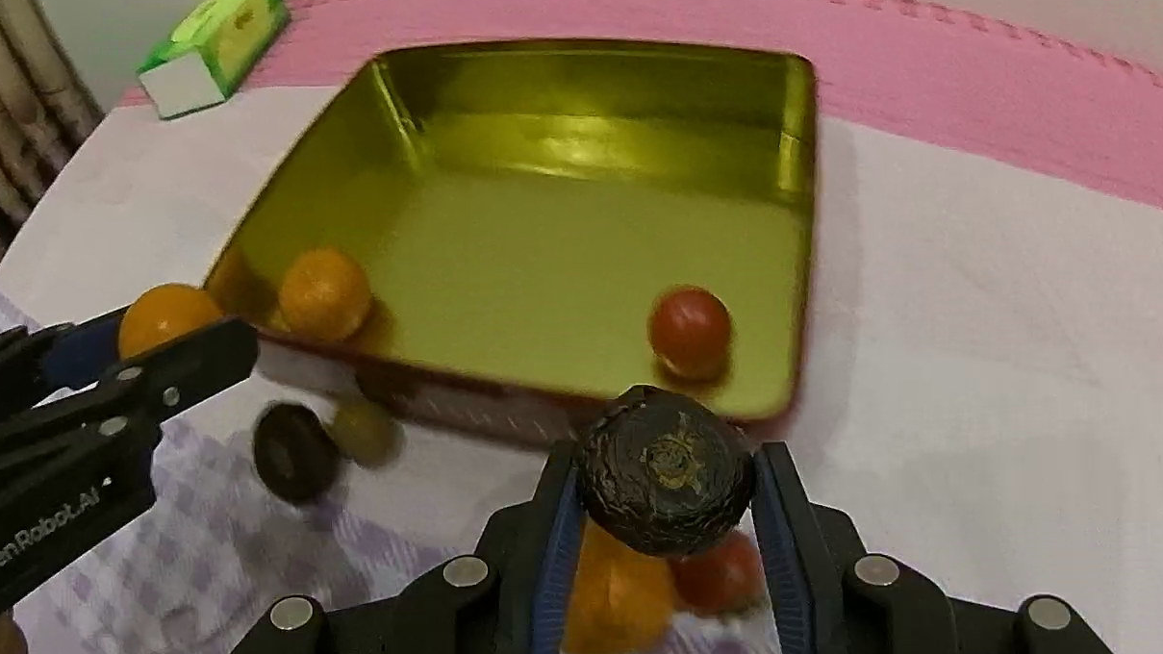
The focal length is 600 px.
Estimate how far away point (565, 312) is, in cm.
23.4
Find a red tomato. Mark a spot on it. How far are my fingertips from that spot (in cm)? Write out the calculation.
Where the fingertips would meet: at (671, 472), depth ≈ 12.9 cm
Red tomato: at (691, 325), depth ≈ 19.5 cm
Ahead = object depth - fingertip depth = 19.5 - 12.9 = 6.6 cm
Right of the fingertips ≈ 0.7 cm
Down from the fingertips ≈ -3.1 cm
Total distance = √(ahead² + right² + down²) = √(6.6² + 0.7² + (-3.1)²) = 7.3 cm
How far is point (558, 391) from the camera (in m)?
0.159
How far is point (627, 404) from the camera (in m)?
0.115
